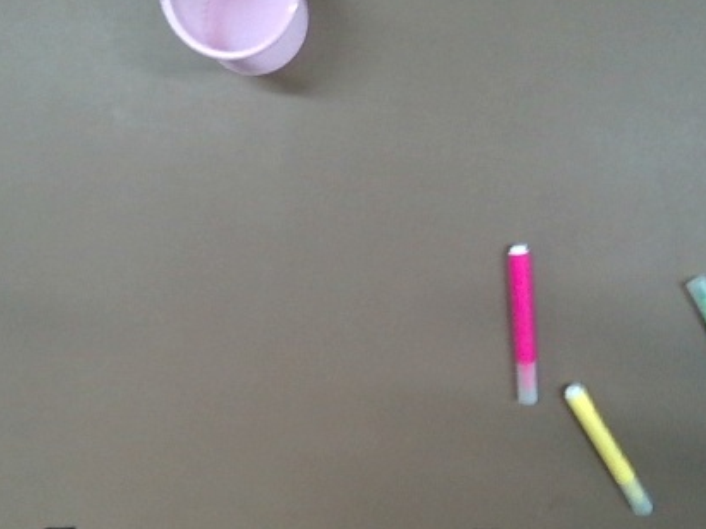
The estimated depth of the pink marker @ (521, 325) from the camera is 54.7 cm.
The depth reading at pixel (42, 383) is 57.6 cm.
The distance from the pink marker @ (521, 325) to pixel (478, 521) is 18.4 cm.
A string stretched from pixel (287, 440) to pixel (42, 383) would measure 22.7 cm.
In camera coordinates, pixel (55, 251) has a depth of 56.0 cm.
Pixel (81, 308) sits 56.6 cm from the camera.
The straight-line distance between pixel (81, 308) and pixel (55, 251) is 5.3 cm.
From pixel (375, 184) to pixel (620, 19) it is 22.0 cm.
